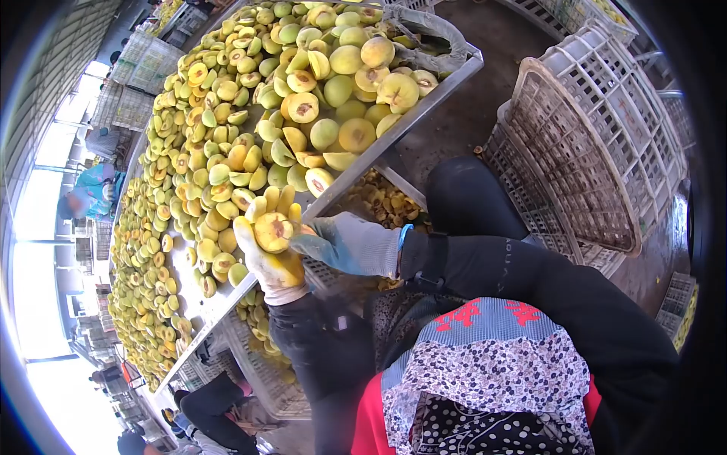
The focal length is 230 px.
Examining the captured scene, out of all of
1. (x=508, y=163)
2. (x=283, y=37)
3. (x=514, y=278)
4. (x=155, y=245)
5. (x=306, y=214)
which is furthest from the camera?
(x=155, y=245)

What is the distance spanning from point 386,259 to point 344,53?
34.0cm

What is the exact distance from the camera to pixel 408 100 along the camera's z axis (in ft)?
1.013

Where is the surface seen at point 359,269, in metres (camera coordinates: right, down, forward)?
(0.010, 0.054, 0.278)

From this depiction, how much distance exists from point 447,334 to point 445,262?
0.082 m

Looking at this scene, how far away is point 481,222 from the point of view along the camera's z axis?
0.859 feet

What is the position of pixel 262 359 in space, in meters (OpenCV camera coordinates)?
(-0.357, 0.541, 0.770)

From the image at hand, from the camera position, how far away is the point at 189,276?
1.936 feet

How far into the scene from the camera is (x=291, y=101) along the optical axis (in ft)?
1.248

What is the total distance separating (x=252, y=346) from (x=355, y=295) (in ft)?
1.471

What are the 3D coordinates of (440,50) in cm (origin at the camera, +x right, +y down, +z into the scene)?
(16.8, -32.7, 32.5)

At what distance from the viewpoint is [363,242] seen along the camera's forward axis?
0.894 feet

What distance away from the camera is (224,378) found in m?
0.818

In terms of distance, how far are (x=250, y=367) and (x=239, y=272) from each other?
19.46 inches

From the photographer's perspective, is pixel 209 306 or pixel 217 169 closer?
pixel 217 169

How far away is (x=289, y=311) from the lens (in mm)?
318

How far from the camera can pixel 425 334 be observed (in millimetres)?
217

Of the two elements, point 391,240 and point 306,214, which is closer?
point 391,240

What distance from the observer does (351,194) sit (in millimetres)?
669

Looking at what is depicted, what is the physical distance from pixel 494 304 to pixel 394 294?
0.245 metres

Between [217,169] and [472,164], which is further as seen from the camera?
[217,169]

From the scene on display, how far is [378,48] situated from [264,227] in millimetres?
326

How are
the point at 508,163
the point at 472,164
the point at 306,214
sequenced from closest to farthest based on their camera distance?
the point at 472,164 → the point at 306,214 → the point at 508,163
